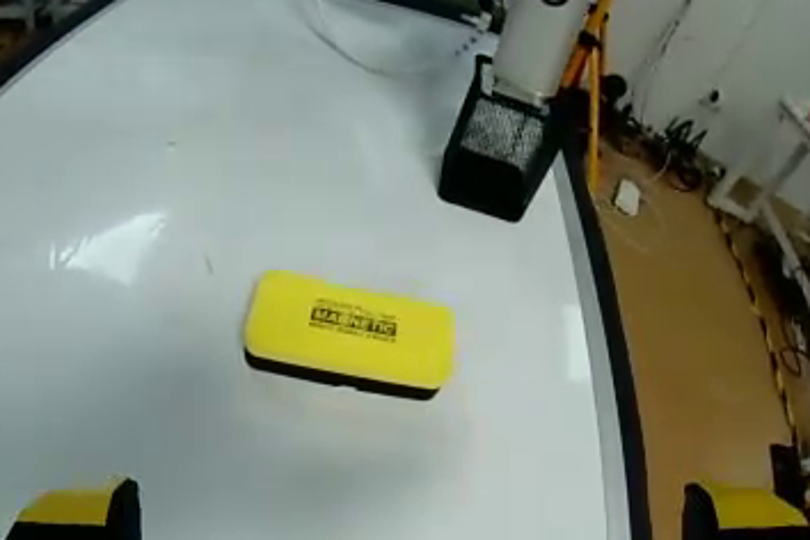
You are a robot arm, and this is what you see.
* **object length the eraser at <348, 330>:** 115 mm.
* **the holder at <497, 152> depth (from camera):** 342 mm.
